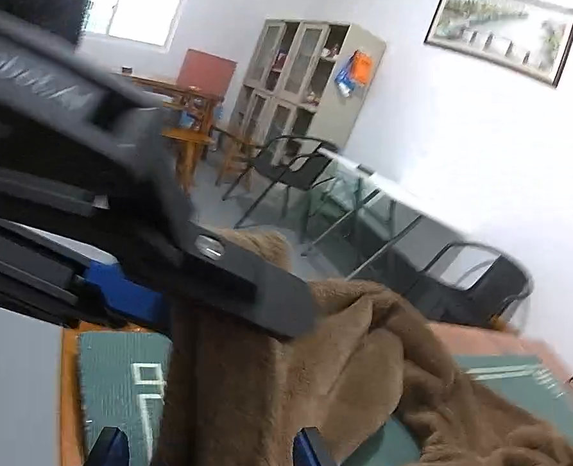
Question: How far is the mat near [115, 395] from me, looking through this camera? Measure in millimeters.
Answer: roughly 189 millimeters

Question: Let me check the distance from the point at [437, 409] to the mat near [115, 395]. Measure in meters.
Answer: roughly 0.241 meters

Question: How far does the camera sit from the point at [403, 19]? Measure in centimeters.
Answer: roughly 302.8 centimeters

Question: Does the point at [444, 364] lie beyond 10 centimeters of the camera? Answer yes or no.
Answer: yes

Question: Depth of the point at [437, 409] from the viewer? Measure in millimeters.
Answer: roughly 277 millimeters

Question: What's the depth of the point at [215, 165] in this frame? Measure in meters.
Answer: roughly 3.629 meters

